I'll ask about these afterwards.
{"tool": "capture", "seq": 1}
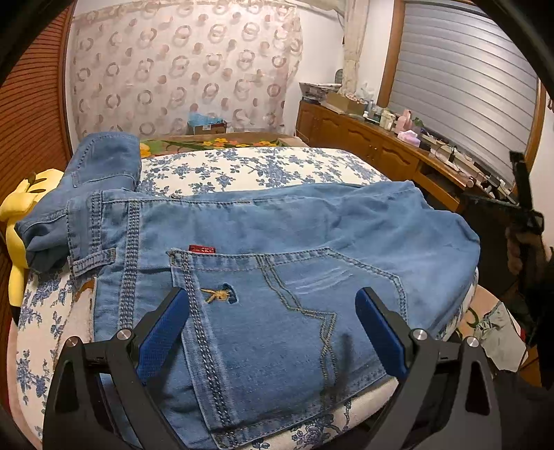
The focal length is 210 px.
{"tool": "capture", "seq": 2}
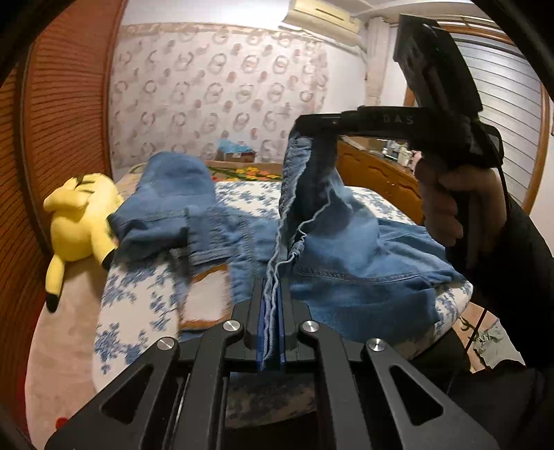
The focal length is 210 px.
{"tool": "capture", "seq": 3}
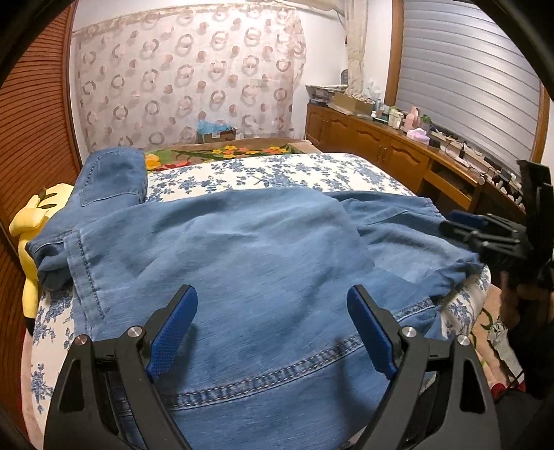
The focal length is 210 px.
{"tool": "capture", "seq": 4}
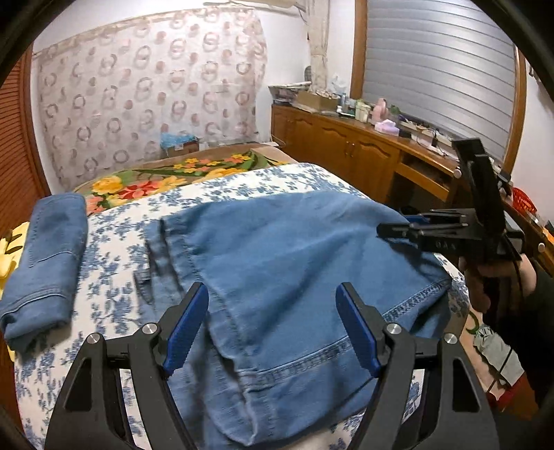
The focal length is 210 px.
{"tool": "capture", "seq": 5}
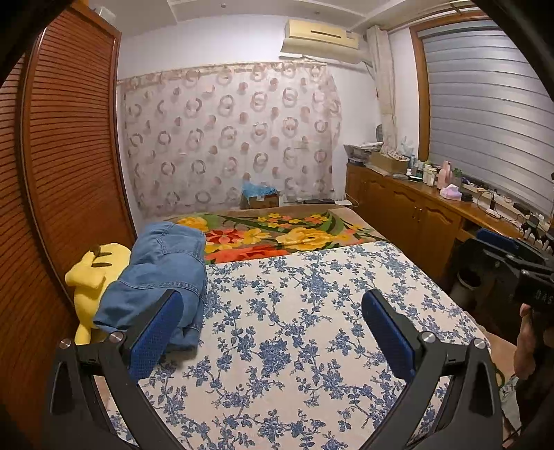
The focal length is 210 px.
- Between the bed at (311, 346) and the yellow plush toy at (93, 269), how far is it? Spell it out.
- six hundred thirty-two millimetres
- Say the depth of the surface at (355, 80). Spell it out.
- one thousand seven hundred ten millimetres
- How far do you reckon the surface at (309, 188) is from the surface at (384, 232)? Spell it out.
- eight hundred seventy-five millimetres
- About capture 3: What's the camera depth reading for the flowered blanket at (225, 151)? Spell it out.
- one thousand one hundred eighty-seven millimetres
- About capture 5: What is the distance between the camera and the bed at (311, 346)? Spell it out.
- two hundred ninety-four millimetres
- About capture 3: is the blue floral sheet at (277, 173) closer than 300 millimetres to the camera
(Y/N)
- N
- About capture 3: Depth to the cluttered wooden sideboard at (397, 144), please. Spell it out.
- one thousand one hundred fifty-eight millimetres
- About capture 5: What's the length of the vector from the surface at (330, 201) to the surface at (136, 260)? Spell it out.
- two thousand forty-nine millimetres
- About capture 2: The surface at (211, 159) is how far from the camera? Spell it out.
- one thousand nine hundred forty-one millimetres
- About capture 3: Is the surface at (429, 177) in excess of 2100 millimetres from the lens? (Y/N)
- N
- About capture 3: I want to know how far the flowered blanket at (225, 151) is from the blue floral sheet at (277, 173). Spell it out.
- nine hundred thirty-three millimetres
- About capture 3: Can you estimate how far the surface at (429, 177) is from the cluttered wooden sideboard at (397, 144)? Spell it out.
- three hundred fourteen millimetres
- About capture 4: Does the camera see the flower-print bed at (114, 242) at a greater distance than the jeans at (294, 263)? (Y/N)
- Y
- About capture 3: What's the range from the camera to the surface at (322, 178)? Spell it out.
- three hundred eighty-one millimetres
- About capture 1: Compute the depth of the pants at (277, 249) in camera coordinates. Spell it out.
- one hundred seventy-nine millimetres
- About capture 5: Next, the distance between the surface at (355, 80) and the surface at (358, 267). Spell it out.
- two thousand one hundred ninety-nine millimetres
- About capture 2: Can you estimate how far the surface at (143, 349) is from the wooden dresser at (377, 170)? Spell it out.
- one thousand eight hundred sixteen millimetres
